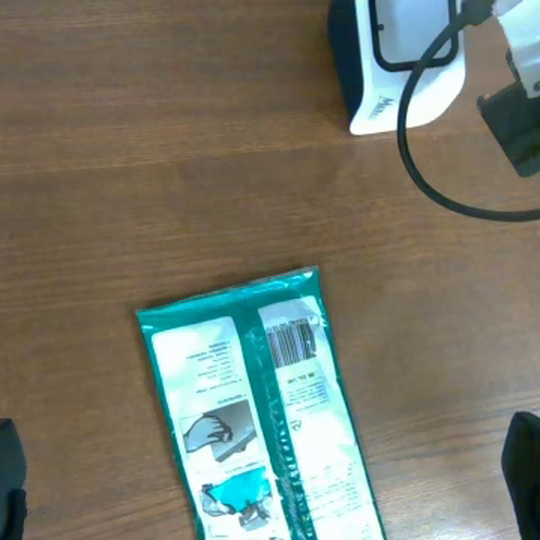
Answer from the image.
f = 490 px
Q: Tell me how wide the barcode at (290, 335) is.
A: 3.5 centimetres
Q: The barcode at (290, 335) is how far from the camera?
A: 37.1 centimetres
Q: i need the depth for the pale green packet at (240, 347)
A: 36.1 centimetres
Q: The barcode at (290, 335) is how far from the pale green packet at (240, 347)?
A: 3.9 centimetres
